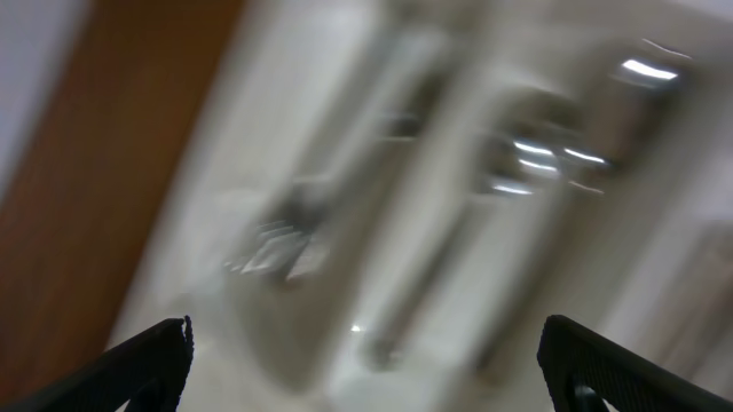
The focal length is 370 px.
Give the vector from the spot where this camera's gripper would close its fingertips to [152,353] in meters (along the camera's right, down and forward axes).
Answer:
(-0.046, -0.002, -0.016)

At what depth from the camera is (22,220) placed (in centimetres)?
30.9

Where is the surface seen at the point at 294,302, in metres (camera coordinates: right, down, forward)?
(-0.047, 0.062, 0.242)

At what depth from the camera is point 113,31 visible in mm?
285

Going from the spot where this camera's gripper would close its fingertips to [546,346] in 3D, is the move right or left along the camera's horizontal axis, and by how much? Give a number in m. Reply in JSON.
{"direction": "right", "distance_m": 0.046}

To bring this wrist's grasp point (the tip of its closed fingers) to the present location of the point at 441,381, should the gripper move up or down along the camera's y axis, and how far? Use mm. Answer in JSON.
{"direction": "down", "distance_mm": 70}

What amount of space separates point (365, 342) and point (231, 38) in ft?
0.73

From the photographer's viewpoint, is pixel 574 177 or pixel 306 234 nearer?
pixel 574 177

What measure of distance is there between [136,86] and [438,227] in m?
0.25

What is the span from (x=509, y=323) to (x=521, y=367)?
0.03 metres

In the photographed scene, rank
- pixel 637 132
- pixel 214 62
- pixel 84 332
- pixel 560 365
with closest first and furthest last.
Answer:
pixel 560 365, pixel 637 132, pixel 214 62, pixel 84 332

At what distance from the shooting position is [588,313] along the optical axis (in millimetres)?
199

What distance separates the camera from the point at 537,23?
20.6cm

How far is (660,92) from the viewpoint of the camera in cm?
19.2

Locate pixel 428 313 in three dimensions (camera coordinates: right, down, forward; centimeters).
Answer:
(3.7, 6.4, 22.3)

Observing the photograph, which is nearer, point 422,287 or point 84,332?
point 422,287

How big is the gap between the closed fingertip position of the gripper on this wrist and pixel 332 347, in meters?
0.15

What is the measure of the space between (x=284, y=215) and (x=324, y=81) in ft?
0.30

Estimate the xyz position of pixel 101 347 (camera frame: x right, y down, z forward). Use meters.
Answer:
(-0.208, 0.110, 0.287)

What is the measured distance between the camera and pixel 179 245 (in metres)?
0.21

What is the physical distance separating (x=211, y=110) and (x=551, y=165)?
0.735 ft

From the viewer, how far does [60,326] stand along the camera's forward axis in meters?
0.30

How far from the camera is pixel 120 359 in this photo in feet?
0.23

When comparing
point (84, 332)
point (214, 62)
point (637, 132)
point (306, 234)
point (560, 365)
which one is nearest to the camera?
point (560, 365)

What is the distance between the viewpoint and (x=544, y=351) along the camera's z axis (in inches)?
3.71

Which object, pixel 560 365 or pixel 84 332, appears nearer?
pixel 560 365

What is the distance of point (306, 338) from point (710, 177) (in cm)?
24.0
